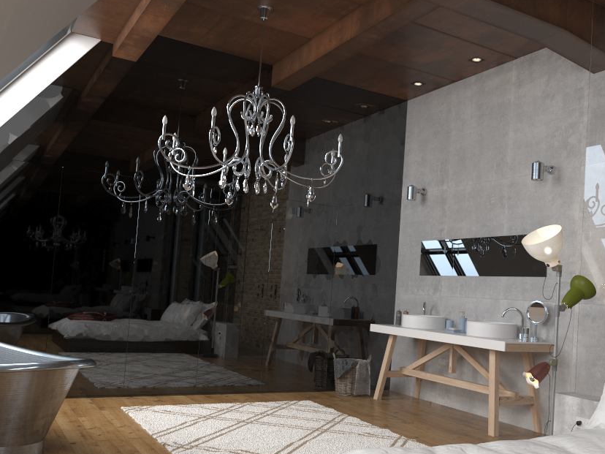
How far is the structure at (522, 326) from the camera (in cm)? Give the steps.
Edges: (501, 313), (522, 340)
Real size: about 29.2 cm
Apparent size = sqrt((522 - 501)^2 + (340 - 313)^2) = 34 px
Focal length: about 650 px
Distance = focal length * real size / apparent size = 650 * 29.2 / 34 = 558.2 cm
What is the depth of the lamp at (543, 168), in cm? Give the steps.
Edges: (531, 170), (554, 170)
Real size: about 19.5 cm
Apparent size = 554 - 531 = 23 px
Distance = focal length * real size / apparent size = 650 * 19.5 / 23 = 551.1 cm
